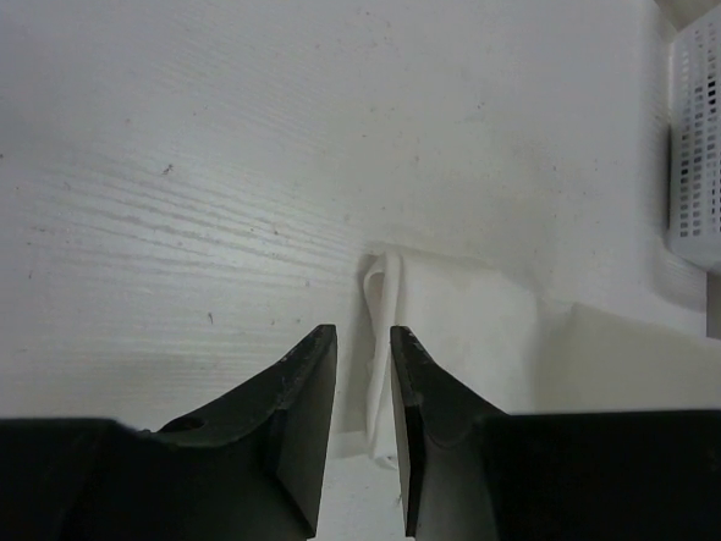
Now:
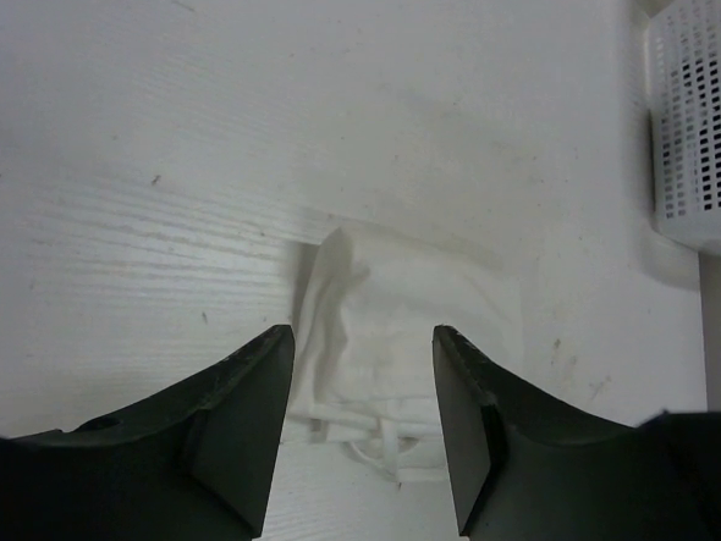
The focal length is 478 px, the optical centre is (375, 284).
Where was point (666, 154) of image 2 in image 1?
[684, 171]
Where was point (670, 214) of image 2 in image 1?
[684, 233]
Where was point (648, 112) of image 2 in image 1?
[668, 128]
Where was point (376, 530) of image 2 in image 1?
out of view
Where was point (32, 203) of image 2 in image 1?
[34, 187]
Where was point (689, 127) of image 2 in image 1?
[710, 146]
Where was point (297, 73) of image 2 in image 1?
[321, 65]
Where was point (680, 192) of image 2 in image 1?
[695, 211]
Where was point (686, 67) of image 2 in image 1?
[711, 84]
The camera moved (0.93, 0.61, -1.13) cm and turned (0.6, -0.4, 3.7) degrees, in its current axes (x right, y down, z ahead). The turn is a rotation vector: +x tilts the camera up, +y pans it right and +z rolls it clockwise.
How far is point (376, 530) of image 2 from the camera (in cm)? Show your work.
Same point in image 1: out of view, so can't triangulate
Estimated depth ≈ 27.1 cm
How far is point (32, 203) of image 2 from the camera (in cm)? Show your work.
Same point in image 1: (34, 187)
Lens distortion: small
Without the rotation = (34, 187) rotated by (-0.6, 0.4, -3.7) degrees = (34, 215)
Parallax in y = 215 - 203 = 12 px
Pixels from centre = 215 - 284 = -69 px
Depth = (focal length · move down - pixels from centre · move ahead) / parallax = (478 · 0.61 - (-69) · (-1.13)) / 12 = (291.58 - 77.97) / 12 = 213.61 / 12 = 17.8 cm
